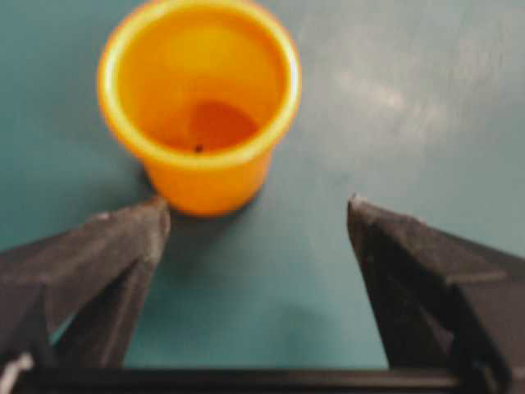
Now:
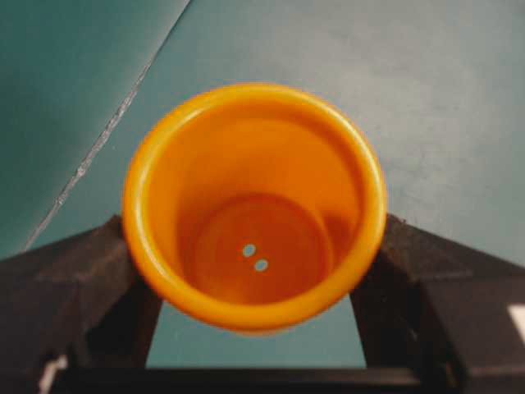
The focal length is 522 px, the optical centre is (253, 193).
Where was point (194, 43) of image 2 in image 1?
out of view
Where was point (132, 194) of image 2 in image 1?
moved
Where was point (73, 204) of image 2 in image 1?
out of view
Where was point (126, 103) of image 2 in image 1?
out of view
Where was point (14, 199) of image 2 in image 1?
out of view
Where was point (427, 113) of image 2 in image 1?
out of view
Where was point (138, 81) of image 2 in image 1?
out of view
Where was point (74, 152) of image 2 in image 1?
out of view
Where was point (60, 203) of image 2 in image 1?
out of view
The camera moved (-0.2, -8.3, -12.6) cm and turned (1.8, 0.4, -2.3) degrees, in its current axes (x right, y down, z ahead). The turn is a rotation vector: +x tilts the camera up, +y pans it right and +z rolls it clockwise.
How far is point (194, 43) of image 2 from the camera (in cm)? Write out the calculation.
Match in image 1: out of view, so can't triangulate
Estimated depth ≈ 42.5 cm
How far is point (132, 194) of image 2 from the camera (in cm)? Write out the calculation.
Match in image 1: it moved, so can't triangulate
Estimated depth ≈ 11.3 cm
